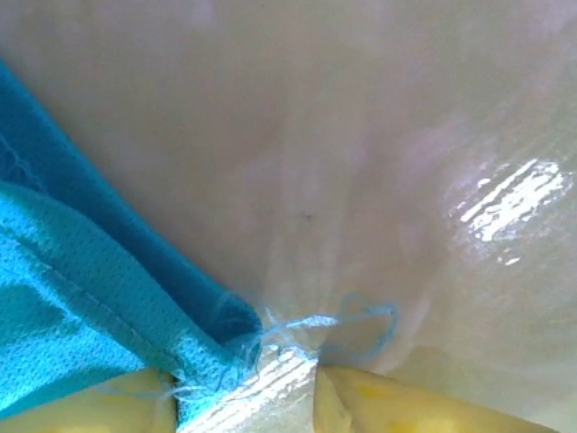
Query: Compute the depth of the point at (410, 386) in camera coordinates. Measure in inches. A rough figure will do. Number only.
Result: 3
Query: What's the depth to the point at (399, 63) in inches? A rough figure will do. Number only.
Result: 3
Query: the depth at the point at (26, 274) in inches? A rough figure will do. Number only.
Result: 3
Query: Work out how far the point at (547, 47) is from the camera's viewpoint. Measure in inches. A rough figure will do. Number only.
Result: 3
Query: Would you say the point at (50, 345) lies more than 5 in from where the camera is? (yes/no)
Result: No.
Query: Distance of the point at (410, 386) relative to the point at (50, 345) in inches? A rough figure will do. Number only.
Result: 2
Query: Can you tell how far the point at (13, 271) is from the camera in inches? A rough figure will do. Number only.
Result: 3
